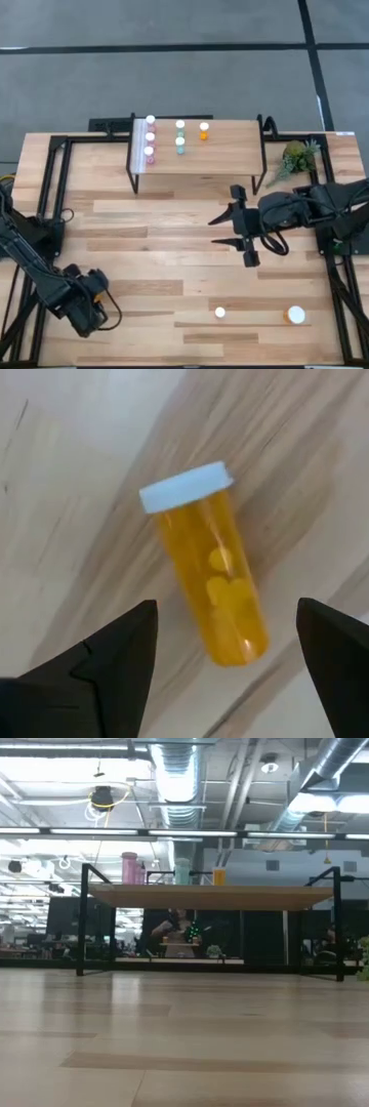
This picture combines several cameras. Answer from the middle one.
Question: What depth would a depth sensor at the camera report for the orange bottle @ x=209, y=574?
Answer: 105 mm

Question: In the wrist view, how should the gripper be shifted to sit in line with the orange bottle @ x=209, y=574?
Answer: left by 6 mm, up by 14 mm

